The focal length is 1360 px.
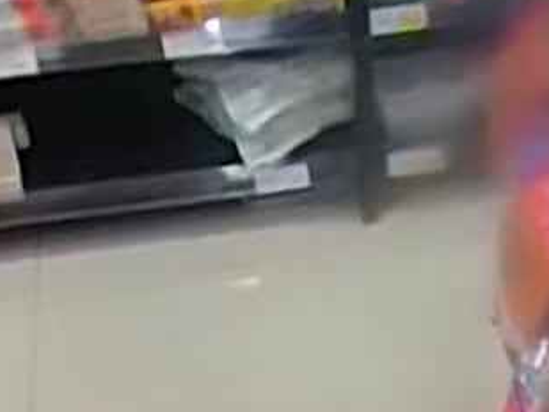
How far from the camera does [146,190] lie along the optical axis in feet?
6.991

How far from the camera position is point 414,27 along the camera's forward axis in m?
2.165

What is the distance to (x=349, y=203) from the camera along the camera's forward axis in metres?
2.240

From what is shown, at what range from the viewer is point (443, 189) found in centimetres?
221.8

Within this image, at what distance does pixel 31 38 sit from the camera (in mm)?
1931

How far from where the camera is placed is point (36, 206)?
2.118 meters

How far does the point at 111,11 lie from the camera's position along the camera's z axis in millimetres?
1918

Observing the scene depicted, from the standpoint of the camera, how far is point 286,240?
219.0 centimetres

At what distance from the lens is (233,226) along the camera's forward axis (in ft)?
7.144
